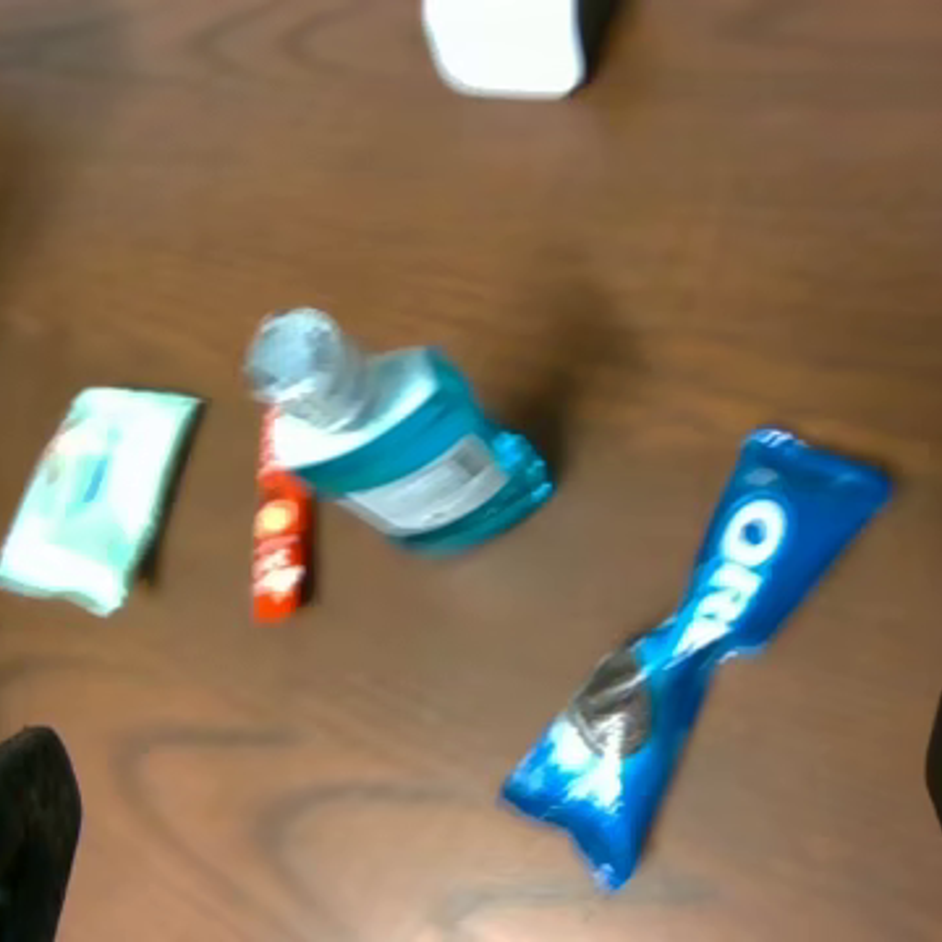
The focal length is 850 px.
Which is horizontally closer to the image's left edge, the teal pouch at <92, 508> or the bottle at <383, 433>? The teal pouch.
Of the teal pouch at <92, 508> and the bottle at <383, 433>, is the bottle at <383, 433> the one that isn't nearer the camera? No.
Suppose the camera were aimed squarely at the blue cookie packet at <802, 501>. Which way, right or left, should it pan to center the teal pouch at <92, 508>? Left.
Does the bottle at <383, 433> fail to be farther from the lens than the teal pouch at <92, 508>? Yes.
